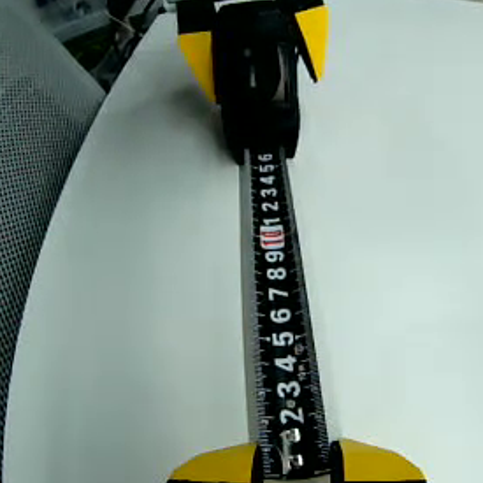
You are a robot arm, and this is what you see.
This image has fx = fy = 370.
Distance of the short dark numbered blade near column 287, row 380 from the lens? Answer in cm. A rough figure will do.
13 cm, roughly.

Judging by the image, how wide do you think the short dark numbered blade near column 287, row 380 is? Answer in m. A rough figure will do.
0.02 m or so.

